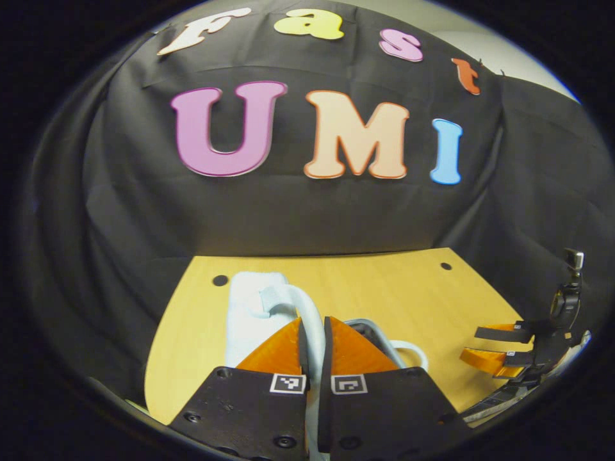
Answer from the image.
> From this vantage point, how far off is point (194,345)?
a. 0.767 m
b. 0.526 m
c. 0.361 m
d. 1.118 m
c.
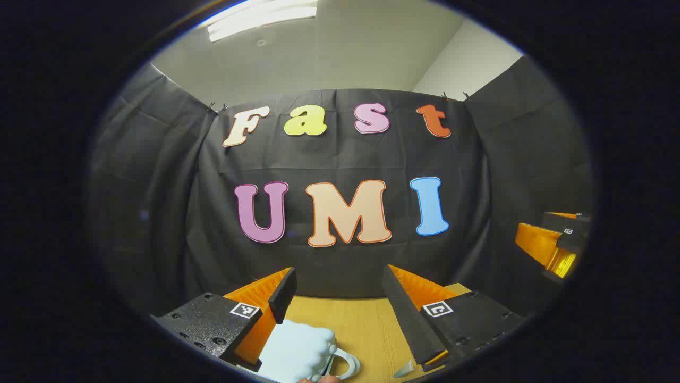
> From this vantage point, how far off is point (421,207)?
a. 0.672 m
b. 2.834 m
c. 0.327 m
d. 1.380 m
a.
